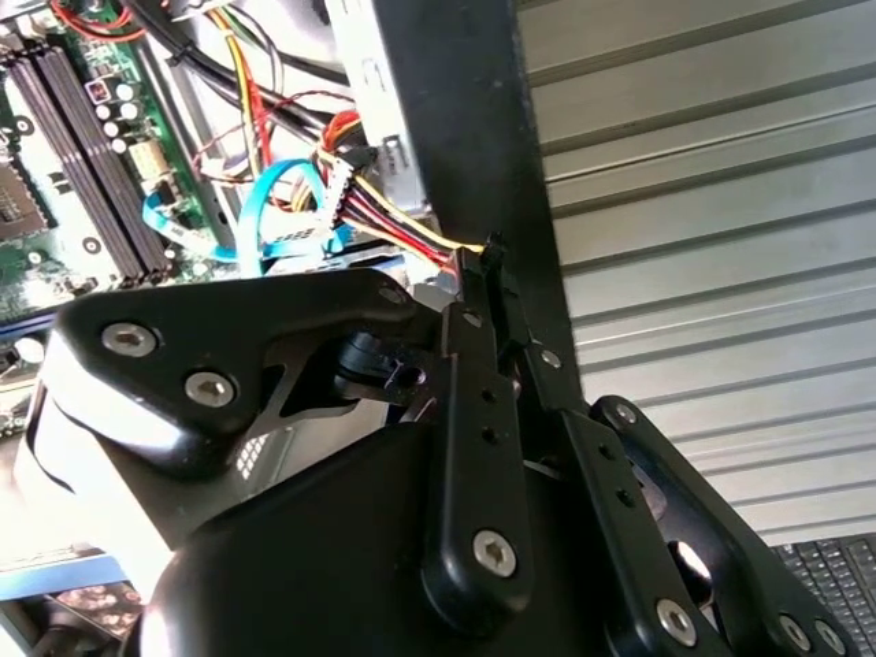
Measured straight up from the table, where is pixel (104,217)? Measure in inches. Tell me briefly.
Measured up from the table, pixel (104,217) is at 0.8in.
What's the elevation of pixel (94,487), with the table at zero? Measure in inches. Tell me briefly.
Measured up from the table, pixel (94,487) is at 11.2in.
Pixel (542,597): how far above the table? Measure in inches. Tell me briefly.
Pixel (542,597) is 11.4in above the table.
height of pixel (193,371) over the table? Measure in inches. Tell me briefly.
Measured up from the table, pixel (193,371) is at 10.8in.
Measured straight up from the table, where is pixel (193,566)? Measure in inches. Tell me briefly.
Relative to the table, the height of pixel (193,566) is 11.8in.
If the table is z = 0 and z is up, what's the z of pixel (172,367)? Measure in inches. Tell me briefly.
Relative to the table, the height of pixel (172,367) is 10.9in.
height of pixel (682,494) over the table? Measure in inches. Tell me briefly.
Relative to the table, the height of pixel (682,494) is 10.2in.
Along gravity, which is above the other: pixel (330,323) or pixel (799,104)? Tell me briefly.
The one that's higher is pixel (330,323).
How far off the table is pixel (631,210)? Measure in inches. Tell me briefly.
Relative to the table, the height of pixel (631,210) is 0.0in.
